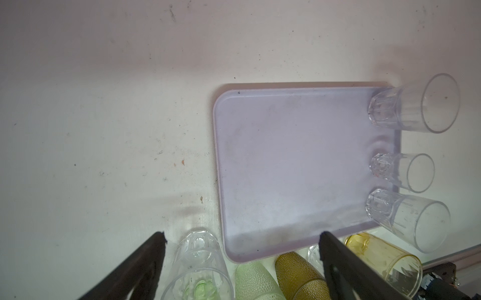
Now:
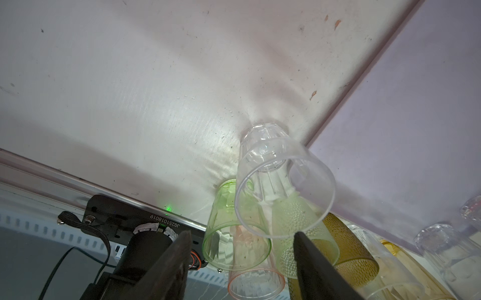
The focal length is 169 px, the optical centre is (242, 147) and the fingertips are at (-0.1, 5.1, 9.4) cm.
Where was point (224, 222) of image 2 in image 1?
out of view
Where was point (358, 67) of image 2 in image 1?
[213, 168]
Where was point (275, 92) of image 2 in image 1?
[177, 216]
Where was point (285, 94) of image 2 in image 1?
[184, 212]
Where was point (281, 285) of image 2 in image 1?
out of view
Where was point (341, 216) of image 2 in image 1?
[295, 249]
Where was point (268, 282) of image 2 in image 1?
out of view
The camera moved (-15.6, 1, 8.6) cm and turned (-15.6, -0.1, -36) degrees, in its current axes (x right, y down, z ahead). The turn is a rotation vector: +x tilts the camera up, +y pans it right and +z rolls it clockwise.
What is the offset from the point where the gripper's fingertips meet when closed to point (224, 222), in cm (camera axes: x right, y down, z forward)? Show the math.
Same point in image 1: out of view, so can't triangulate
Estimated depth ≈ 16.7 cm
Right of the camera ≈ -1.8 cm
Down from the camera ≈ 7.0 cm
Offset = (right, down, depth) - fingertips = (-1.8, 7.0, 16.7) - (-0.1, 5.1, 9.4) = (-1.7, 1.9, 7.3) cm
Is that point where the fingertips would close? no
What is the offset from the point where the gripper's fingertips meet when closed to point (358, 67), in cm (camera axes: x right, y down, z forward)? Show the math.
Same point in image 1: (213, 168)
Lens distortion: small
Without the rotation = (213, 168) rotated by (15.6, 0.1, 36) degrees = (220, 103)
Parallax in x = 220 - 358 = -138 px
Pixels from centre = 220 - 242 = -22 px
Depth = (focal length × move right - pixels from centre × move ahead) / parallax = (169 × (-15.6) - (-22) × 8.6) / (-138) = (-2636.4 - (-189.2)) / (-138) = -2447.2 / (-138) = 17.7 cm
Right of the camera ≈ 12.2 cm
Down from the camera ≈ -8.0 cm
Offset = (right, down, depth) - fingertips = (12.2, -8.0, 17.7) - (-0.1, 5.1, 9.4) = (12.3, -13.1, 8.3) cm
Is that point where the fingertips would close? no
